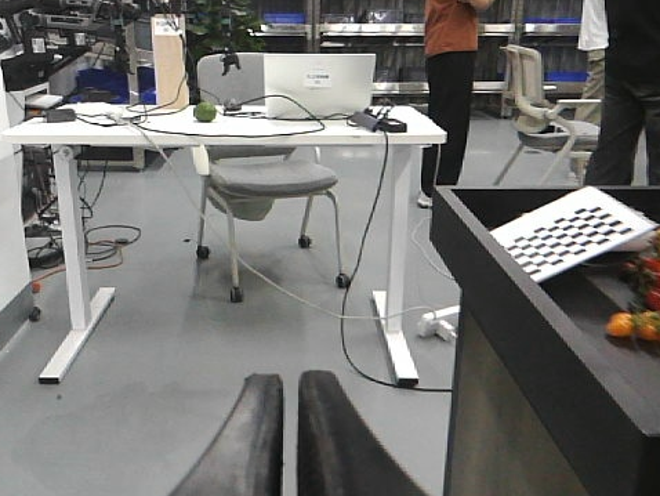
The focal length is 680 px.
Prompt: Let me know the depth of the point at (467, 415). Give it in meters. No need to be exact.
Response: 1.10 m

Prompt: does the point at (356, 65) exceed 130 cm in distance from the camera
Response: Yep

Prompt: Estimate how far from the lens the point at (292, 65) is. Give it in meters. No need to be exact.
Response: 2.09 m

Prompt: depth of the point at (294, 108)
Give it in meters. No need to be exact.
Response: 2.12 m

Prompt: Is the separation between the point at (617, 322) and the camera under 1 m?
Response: Yep

